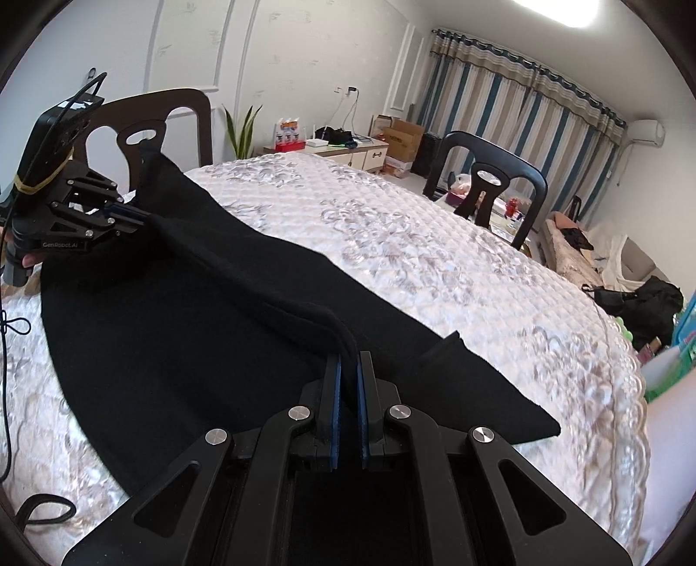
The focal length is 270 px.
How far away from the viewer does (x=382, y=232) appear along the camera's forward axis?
1.197ft

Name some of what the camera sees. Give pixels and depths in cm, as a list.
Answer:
- chair [148, 126]: 42.2 cm

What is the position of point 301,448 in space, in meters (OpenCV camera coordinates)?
(-0.012, 0.042, 0.064)

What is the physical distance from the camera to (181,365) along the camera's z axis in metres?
0.132

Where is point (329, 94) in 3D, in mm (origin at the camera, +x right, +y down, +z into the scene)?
(-137, -1773, 1916)

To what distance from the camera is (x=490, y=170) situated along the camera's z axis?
71.4 cm

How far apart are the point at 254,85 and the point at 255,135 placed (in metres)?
0.384

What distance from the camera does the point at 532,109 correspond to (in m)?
2.384

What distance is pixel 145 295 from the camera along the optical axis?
0.517 ft

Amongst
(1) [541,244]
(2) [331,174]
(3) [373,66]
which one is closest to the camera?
(2) [331,174]

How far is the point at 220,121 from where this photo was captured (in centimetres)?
127.9

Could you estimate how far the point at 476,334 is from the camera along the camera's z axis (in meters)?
0.256

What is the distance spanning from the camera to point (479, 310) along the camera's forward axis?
285mm

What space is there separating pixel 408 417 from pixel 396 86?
12.655ft

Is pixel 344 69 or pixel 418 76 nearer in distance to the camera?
pixel 344 69

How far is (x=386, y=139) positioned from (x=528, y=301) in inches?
128.56

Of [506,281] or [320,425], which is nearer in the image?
[320,425]

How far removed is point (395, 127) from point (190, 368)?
374.5cm
